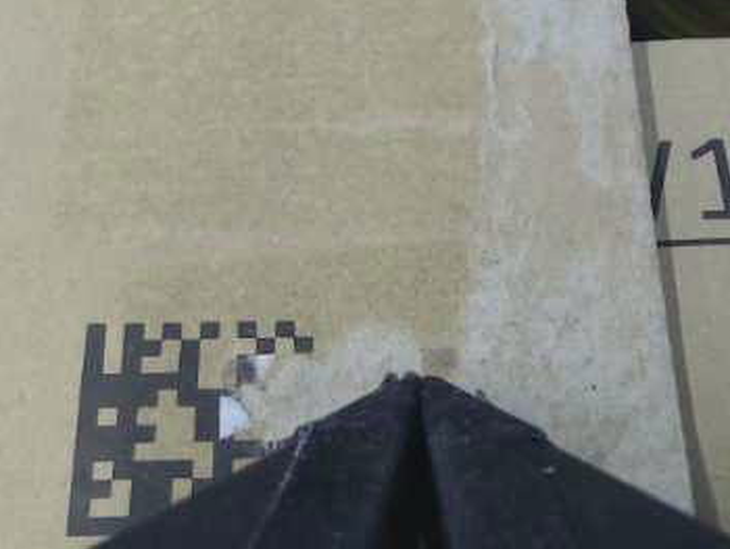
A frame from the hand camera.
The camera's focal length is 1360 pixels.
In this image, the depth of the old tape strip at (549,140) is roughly 7.4 inches.
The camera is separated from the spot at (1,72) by 7.7 inches.
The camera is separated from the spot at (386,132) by 7.4 inches.
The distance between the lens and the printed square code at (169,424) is 6.5 inches.
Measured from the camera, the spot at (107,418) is 6.6 inches away.
